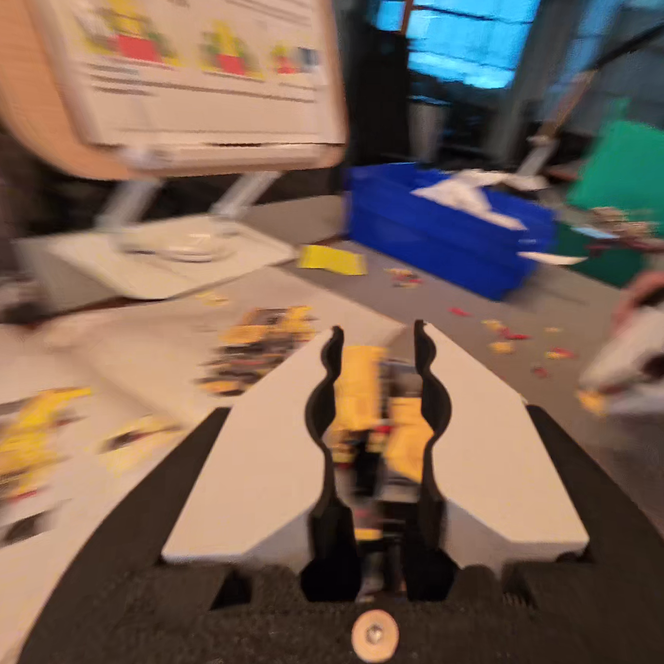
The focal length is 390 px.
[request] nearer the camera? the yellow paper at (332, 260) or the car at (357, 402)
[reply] The car.
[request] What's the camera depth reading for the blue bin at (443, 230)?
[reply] 20.9 inches.
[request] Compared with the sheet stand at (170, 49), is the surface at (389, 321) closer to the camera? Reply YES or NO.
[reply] NO.
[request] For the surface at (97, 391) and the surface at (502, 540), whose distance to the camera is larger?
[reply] The surface at (97, 391).
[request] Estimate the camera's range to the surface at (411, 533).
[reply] 7.4 inches.
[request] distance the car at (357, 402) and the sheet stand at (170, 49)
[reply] 12.6 inches.
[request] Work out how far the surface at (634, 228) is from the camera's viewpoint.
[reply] 41.0 inches.
